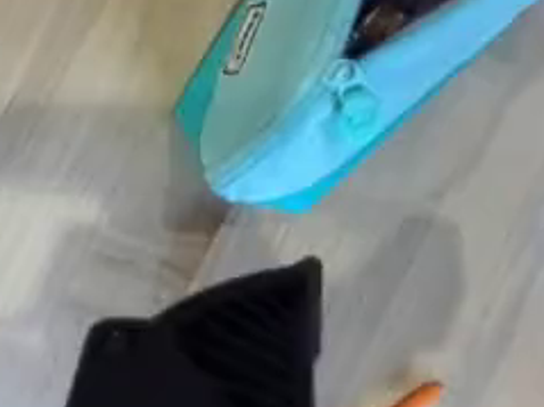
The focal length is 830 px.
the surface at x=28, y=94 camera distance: 15in
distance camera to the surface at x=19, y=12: 15in
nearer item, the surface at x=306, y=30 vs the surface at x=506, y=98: The surface at x=306, y=30
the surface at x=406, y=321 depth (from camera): 16in
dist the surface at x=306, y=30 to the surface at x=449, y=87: 5in
